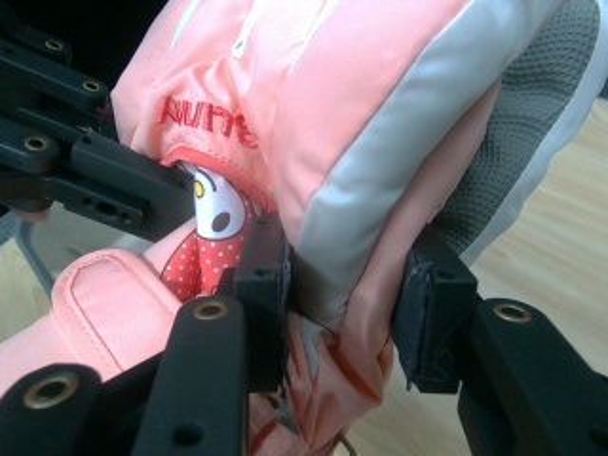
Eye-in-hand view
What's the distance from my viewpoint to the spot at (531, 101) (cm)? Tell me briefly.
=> In this image, the depth of the spot at (531, 101) is roughly 9.7 cm.
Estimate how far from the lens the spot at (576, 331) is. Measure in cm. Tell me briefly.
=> Along the camera's viewing axis, the spot at (576, 331) is 26.7 cm out.
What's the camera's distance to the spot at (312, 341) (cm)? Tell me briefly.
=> In this image, the depth of the spot at (312, 341) is roughly 8.6 cm.
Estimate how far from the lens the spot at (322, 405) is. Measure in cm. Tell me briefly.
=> Seen from the camera, the spot at (322, 405) lies at a depth of 8.8 cm.
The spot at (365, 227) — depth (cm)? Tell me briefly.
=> Measured from the camera, the spot at (365, 227) is 7.4 cm away.
